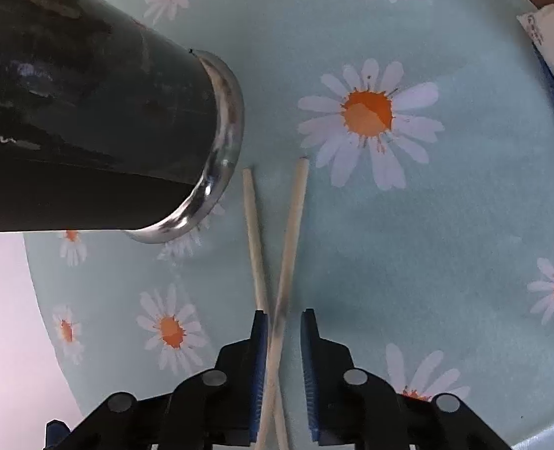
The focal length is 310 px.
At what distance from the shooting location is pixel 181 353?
160 millimetres

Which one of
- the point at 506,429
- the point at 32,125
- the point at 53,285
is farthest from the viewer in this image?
the point at 53,285

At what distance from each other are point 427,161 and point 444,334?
0.070 meters

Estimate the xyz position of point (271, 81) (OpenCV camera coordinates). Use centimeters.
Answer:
(-0.3, -7.0, 13.8)

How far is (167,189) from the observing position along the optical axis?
0.425 feet

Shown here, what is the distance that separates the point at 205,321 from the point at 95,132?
109 mm

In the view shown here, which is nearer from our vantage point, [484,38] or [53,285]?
[484,38]

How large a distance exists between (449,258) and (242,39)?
0.492 ft

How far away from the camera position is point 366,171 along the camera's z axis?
0.393 ft

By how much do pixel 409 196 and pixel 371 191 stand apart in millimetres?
16

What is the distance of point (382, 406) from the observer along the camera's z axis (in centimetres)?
6.4

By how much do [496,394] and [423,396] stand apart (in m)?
0.036

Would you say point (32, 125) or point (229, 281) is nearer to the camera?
point (32, 125)

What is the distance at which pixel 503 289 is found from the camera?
3.74 inches

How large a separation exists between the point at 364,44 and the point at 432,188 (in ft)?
0.239

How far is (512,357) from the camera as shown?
3.57 inches

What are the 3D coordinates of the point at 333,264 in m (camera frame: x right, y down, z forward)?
(0.023, 0.016, 0.125)

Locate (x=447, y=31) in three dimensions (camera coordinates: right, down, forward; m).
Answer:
(0.077, -0.090, 0.102)

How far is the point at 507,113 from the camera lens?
93mm

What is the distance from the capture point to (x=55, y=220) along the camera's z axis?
0.320ft

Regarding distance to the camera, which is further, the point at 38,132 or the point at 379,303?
the point at 379,303

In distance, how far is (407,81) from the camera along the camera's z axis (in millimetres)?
112

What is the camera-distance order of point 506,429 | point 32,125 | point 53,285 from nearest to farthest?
point 32,125
point 506,429
point 53,285
